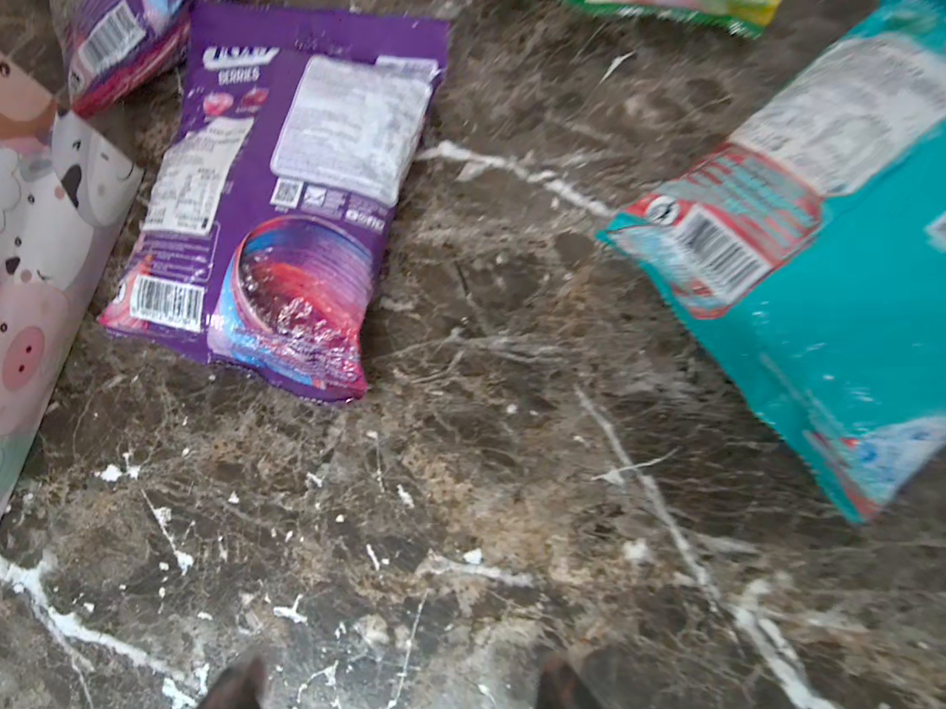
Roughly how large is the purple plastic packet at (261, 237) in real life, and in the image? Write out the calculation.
Physical size ≈ 16.0 cm
Edges: (231, 361), (317, 11)
Apparent size = √((317 − 231)² + (361 − 11)²) = 360 px
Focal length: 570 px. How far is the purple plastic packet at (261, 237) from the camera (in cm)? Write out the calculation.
Depth = focal length × physical size / apparent size = 570 × 16.0 / 360 = 25.3 cm
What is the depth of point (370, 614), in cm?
23.4
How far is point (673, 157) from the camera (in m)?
0.243
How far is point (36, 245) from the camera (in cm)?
25.7
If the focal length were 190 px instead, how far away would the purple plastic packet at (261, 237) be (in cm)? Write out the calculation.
Depth = focal length × physical size / apparent size = 190 × 16.0 / 360 = 8.4 cm
